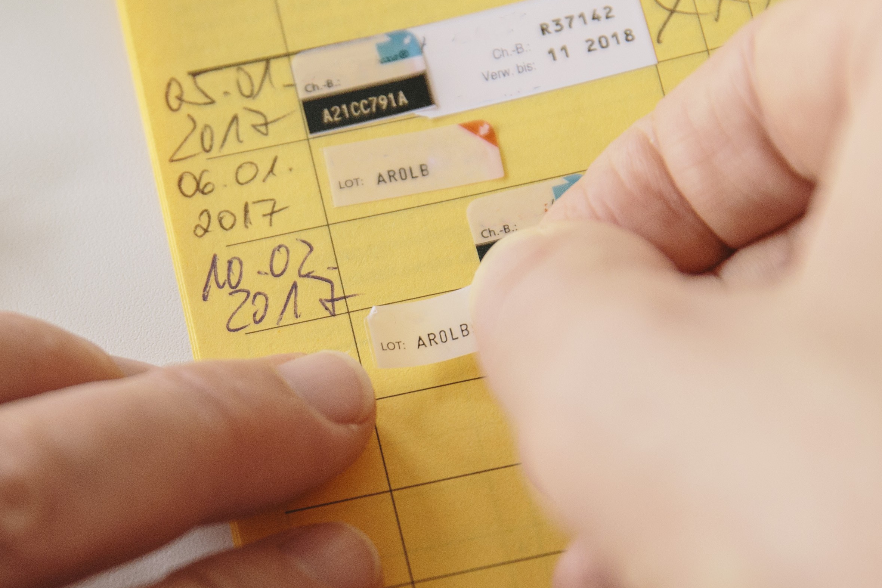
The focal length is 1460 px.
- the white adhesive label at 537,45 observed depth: 20.0 centimetres
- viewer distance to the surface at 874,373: 11.9 centimetres
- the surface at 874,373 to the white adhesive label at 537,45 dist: 9.6 centimetres
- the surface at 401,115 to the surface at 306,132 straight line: 1.3 centimetres
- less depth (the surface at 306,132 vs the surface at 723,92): The surface at 723,92
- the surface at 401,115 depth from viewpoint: 19.8 centimetres
